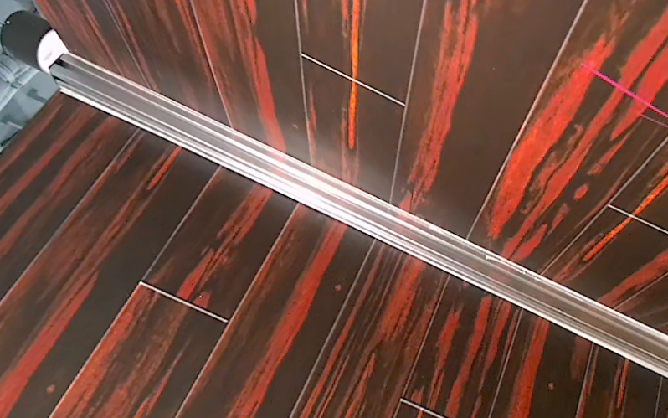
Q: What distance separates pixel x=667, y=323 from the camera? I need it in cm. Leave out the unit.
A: 65.3
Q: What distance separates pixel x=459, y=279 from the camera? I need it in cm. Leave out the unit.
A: 75.1
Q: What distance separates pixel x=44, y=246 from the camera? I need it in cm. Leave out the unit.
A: 75.5
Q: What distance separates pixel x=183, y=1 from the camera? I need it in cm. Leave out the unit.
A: 61.5
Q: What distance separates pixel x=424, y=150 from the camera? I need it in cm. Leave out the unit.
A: 60.6
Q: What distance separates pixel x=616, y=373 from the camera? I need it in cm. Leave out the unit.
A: 69.8
